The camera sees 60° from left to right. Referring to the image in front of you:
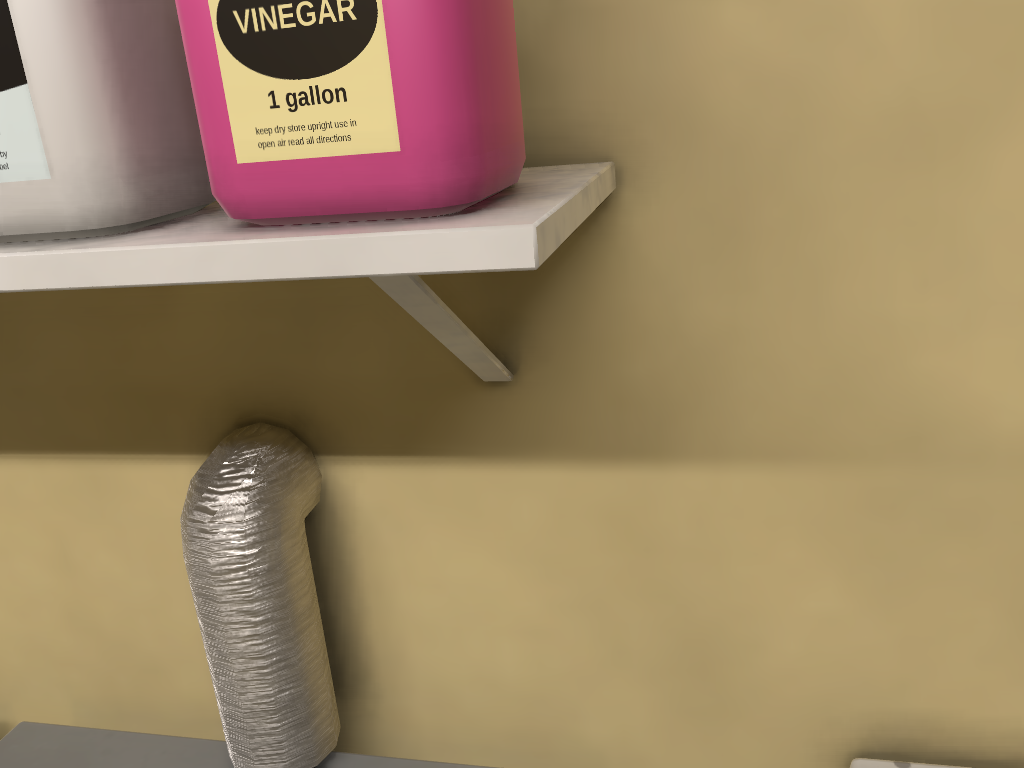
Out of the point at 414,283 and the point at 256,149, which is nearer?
the point at 256,149

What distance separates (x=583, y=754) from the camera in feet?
2.67

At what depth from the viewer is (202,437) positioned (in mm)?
796

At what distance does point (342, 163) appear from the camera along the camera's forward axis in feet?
1.37

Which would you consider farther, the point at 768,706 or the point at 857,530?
the point at 768,706

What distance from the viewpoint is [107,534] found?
85.9 cm

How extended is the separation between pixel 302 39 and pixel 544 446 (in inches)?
15.73

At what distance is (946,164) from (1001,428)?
7.61 inches

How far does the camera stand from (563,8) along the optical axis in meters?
0.61

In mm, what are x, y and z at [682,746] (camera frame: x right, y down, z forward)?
(151, 320, 787)

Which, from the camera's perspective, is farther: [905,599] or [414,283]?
[905,599]

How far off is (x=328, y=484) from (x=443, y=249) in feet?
1.43

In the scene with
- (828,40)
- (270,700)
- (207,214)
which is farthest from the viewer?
(270,700)

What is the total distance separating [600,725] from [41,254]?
0.60m

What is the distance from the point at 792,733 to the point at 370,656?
0.38 metres

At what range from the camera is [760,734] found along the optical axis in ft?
2.51

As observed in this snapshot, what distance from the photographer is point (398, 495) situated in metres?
0.77

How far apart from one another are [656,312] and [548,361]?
0.09 meters

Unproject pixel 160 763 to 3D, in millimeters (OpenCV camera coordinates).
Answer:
(-322, 347, 816)

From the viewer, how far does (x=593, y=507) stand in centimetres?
73.0

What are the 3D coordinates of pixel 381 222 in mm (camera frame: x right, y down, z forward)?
(-63, -78, 430)

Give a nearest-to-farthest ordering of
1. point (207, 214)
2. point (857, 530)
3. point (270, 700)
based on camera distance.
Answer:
point (207, 214), point (857, 530), point (270, 700)

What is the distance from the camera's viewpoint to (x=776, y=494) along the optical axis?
2.265ft
